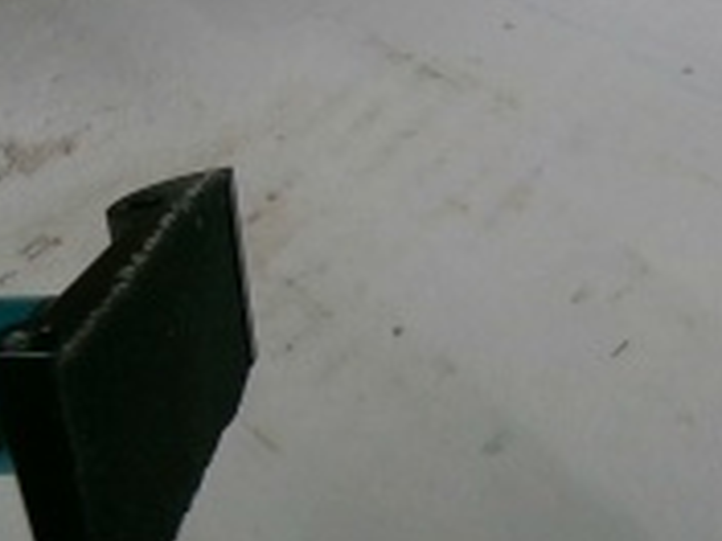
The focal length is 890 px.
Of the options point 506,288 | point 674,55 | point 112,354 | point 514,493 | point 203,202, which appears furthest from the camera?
point 674,55

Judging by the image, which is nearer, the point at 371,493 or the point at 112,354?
the point at 112,354

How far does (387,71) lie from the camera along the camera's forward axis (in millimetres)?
230

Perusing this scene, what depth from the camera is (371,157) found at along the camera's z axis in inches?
8.30

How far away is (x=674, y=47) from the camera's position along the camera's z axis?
225 millimetres

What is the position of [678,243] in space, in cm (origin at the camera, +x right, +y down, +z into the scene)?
(6.8, -0.6, 18.4)

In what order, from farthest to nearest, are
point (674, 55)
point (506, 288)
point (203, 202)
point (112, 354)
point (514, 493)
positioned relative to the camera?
point (674, 55), point (506, 288), point (514, 493), point (203, 202), point (112, 354)

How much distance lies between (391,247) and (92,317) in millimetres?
115

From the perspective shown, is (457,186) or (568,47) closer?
(457,186)

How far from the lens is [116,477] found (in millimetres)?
84

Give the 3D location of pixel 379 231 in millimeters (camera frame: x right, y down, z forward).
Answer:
(5, -9, 197)

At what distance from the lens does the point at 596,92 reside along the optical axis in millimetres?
217

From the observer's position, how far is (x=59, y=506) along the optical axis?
8.0 centimetres

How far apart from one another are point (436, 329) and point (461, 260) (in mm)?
18

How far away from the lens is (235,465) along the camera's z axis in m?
0.166

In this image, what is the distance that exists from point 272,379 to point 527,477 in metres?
0.052

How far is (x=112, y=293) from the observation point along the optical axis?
86mm

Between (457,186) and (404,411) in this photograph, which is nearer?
(404,411)

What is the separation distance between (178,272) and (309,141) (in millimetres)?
123

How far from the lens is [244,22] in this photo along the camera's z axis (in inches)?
9.81

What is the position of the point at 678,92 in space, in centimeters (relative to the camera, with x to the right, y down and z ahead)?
(7.9, -4.5, 21.3)

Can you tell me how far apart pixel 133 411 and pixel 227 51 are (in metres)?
0.171

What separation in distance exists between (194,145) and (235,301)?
0.112 metres
